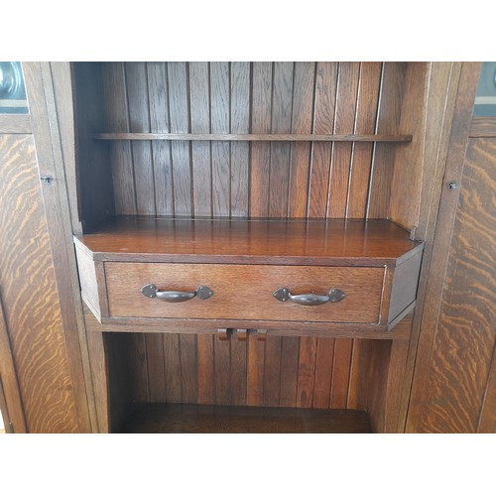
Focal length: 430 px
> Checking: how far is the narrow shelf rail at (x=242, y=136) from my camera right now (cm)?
99.4cm
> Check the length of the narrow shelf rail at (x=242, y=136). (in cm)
72.8cm
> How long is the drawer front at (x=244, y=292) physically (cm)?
55.2cm
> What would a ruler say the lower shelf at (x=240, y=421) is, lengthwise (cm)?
67.8cm
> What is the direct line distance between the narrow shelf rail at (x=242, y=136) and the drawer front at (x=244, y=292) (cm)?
36.9cm
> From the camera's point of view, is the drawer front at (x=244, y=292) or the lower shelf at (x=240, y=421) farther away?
the lower shelf
